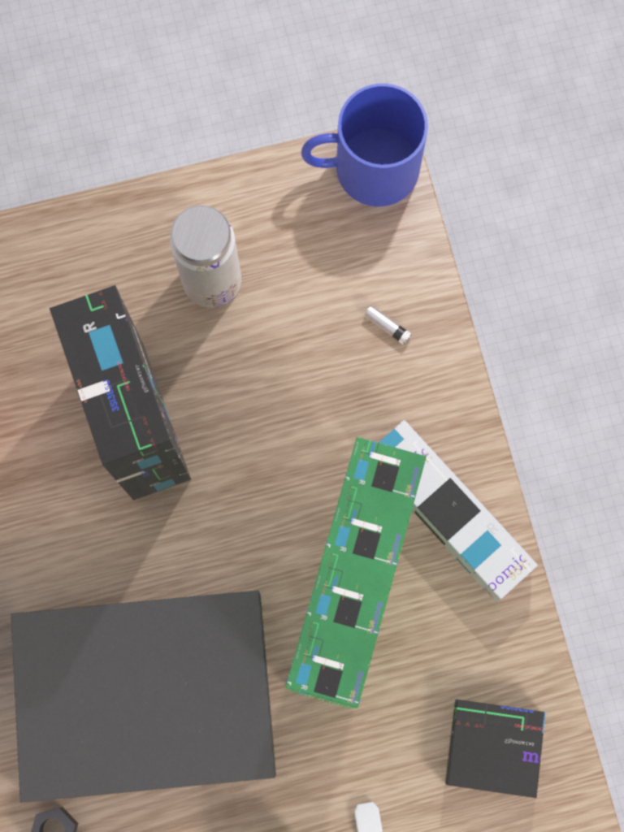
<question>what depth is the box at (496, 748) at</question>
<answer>around 1.32 m</answer>
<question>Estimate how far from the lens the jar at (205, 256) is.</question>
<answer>around 1.29 m</answer>
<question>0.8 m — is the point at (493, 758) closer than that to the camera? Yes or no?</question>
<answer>no</answer>
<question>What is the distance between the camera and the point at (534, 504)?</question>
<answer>around 2.31 m</answer>
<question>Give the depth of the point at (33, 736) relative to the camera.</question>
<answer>around 1.29 m</answer>
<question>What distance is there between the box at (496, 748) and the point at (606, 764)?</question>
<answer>around 0.98 m</answer>
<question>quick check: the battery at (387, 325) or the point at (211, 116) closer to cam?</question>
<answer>the battery at (387, 325)</answer>
